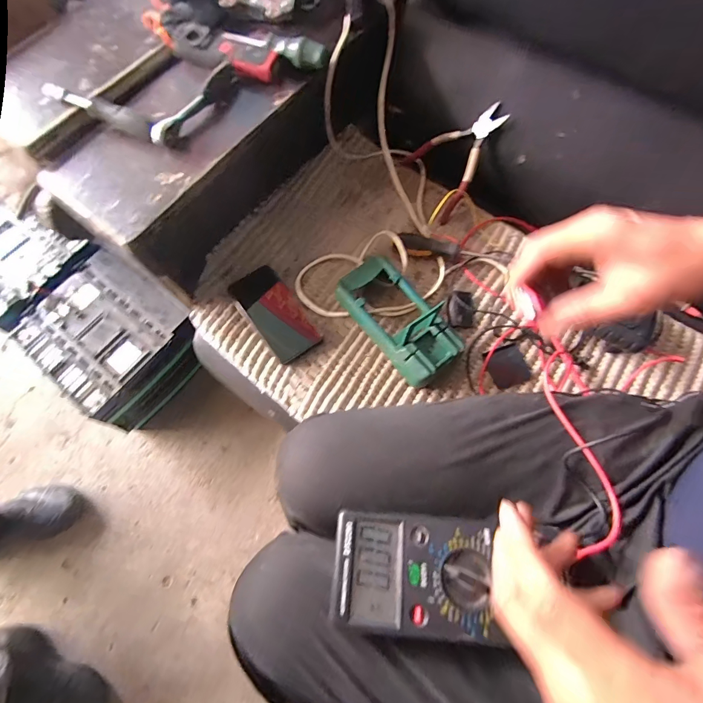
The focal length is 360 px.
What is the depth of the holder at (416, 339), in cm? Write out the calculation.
Edge pixels: (358, 265), (445, 367)
Actual span: about 20.1 cm
Apparent span = sqrt((445 - 358)^2 + (367 - 265)^2) = 134 px
Depth = focal length * actual span / apparent span = 360 * 20.1 / 134 = 54.0 cm
